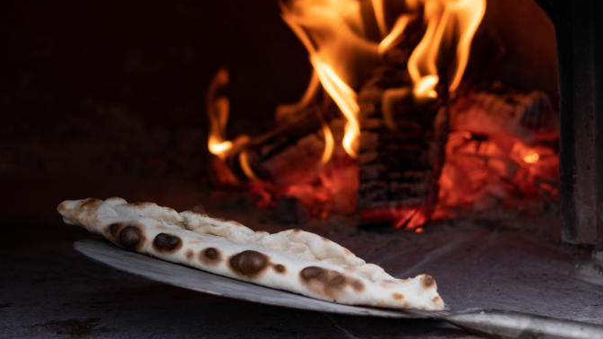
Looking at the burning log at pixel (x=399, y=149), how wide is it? 8.0 centimetres.
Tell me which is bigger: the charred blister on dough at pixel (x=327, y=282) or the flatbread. The flatbread.
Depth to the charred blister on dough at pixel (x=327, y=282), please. 93.3 centimetres.
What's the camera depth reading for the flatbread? 94.5 centimetres.
